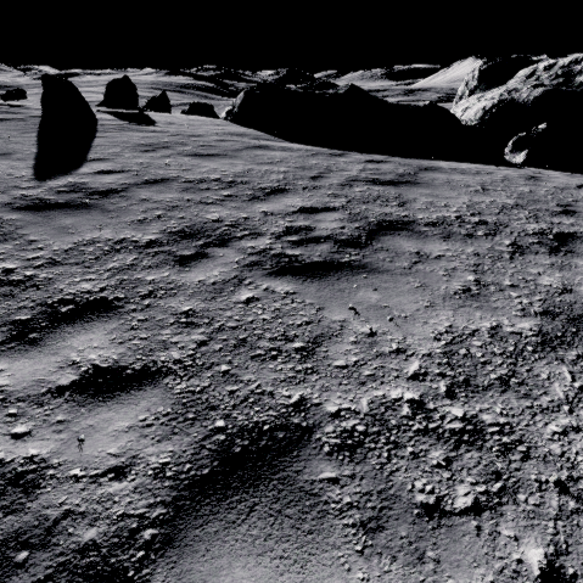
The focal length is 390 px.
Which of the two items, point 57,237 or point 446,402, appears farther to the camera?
point 57,237

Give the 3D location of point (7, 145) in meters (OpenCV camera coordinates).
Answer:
(-6.59, -3.39, 8.69)

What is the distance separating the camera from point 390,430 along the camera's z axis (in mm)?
2416

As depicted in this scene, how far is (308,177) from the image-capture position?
7.65 metres

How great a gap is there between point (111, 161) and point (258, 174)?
123 inches

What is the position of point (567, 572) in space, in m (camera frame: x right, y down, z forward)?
(1.22, 1.25, 1.79)

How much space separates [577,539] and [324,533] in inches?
47.3

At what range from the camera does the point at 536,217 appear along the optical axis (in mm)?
6119

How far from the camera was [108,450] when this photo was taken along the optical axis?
7.01 ft

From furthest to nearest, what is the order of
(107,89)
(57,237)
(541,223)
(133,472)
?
(107,89) → (541,223) → (57,237) → (133,472)

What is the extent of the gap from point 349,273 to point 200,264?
1622mm

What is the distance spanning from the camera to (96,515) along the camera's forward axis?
1.82 m

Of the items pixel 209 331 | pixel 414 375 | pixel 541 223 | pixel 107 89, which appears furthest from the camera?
pixel 107 89

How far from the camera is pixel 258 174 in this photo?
24.9 feet

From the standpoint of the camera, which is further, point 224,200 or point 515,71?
point 515,71

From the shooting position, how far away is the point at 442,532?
74.6 inches

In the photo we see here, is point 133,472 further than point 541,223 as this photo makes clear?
No

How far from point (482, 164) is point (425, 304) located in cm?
912

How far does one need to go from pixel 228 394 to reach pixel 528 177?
856 cm

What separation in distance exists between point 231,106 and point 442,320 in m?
15.8

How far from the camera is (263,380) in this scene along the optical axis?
2721 millimetres

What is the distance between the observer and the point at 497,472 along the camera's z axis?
221 centimetres

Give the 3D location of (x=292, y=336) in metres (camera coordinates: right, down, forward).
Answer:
(0.00, 0.37, 3.19)
